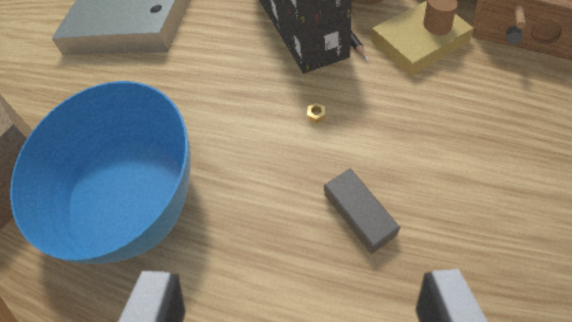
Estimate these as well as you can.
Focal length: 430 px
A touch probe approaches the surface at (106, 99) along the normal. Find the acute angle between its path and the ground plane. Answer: Approximately 14°
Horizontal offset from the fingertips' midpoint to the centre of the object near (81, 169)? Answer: Approximately 172 mm
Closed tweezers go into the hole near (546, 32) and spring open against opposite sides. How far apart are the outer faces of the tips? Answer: Approximately 29 mm
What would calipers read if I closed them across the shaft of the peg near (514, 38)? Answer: Approximately 14 mm
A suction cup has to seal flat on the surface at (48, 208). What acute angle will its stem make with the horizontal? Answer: Approximately 22°
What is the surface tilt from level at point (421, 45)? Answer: Approximately 0°
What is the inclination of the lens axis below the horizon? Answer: Approximately 60°
